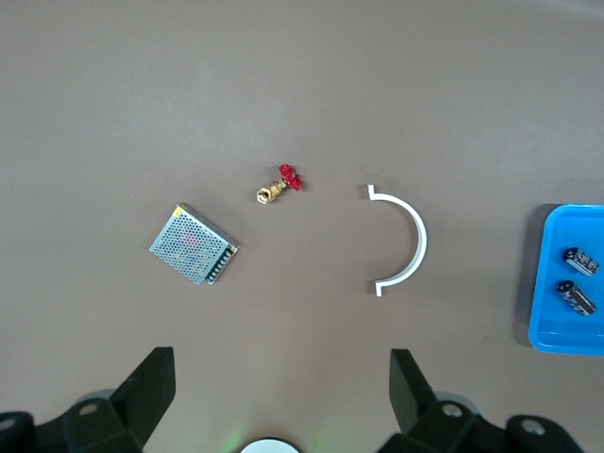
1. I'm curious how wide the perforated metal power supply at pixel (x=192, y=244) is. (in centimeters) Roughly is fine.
13cm
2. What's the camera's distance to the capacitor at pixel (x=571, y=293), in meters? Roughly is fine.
0.62m
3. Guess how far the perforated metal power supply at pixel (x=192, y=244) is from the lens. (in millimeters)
641mm
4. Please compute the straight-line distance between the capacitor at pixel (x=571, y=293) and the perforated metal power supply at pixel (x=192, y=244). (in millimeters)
661mm
